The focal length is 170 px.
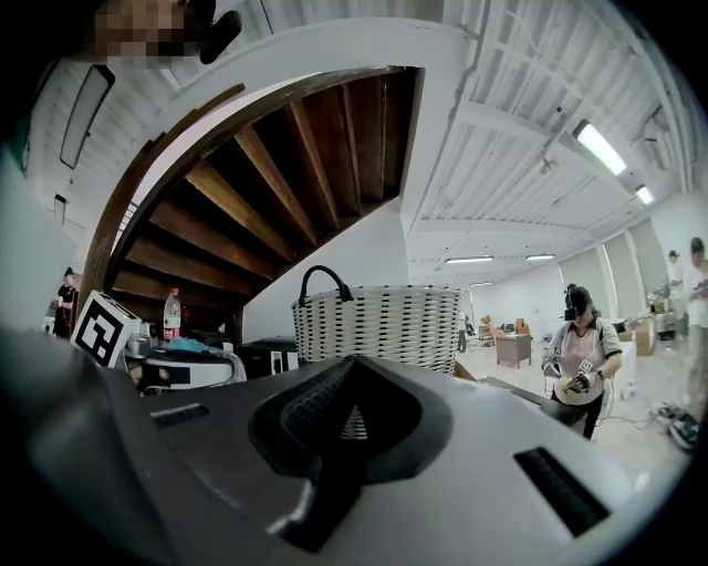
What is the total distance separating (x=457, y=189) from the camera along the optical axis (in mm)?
1711

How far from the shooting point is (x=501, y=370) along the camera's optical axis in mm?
2881

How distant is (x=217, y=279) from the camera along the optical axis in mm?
1157

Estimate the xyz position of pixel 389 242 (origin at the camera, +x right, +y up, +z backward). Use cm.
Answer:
(33.6, 36.5, -169.1)

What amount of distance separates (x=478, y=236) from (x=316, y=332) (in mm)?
3220

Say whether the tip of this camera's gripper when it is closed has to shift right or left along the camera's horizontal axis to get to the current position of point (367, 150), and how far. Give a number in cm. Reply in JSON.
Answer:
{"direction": "right", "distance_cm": 8.8}

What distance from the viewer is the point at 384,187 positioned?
171.9 centimetres

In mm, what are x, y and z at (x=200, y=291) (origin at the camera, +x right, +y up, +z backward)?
(-1397, -119, -1181)

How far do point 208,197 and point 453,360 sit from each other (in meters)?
1.137

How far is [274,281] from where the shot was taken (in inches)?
63.97

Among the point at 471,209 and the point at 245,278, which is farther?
the point at 471,209

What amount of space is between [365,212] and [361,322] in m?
1.621

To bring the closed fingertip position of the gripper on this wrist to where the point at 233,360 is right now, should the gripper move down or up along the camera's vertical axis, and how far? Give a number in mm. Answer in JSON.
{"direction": "down", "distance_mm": 270}

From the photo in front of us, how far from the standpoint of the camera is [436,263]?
137.02 inches

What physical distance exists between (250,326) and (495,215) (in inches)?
141.44

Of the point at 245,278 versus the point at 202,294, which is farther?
the point at 245,278

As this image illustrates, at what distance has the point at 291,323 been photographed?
5.020 feet

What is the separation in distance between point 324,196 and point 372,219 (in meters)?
0.675

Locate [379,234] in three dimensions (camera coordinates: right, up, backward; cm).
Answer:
(23.5, 44.8, -170.4)

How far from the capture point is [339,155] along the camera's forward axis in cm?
99.0

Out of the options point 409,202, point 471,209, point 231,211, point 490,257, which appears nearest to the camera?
point 231,211

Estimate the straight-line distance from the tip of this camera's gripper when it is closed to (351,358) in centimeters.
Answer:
0.3

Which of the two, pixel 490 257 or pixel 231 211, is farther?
pixel 490 257

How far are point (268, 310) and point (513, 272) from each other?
5717 mm

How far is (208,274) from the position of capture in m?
1.063

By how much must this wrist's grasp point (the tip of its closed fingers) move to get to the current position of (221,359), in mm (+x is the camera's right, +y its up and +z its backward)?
(-473, -237, -360)

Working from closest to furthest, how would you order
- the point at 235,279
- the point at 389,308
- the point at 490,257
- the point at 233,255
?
the point at 389,308, the point at 233,255, the point at 235,279, the point at 490,257
